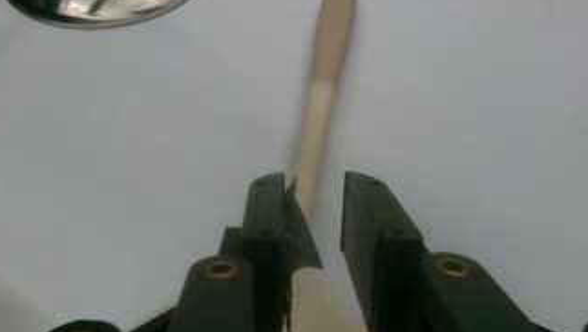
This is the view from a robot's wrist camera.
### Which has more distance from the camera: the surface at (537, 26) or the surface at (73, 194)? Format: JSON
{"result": "surface at (537, 26)"}

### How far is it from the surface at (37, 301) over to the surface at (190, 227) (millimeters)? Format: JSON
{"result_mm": 71}

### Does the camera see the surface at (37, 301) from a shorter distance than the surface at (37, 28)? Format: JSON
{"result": true}

